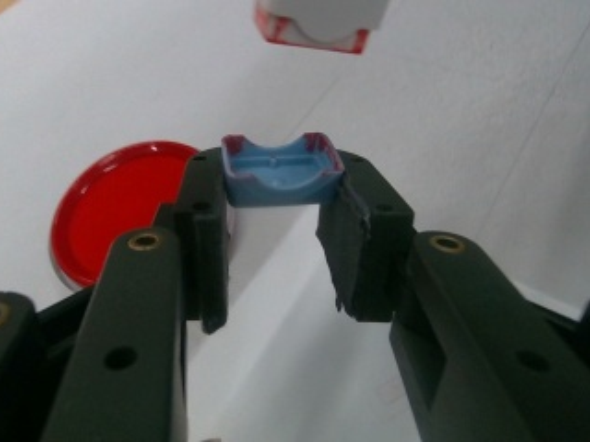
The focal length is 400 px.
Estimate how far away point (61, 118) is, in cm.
23.7
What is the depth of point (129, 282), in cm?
6.7
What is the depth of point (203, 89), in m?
0.228
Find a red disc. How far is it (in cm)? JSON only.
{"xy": [113, 197], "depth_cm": 17.6}
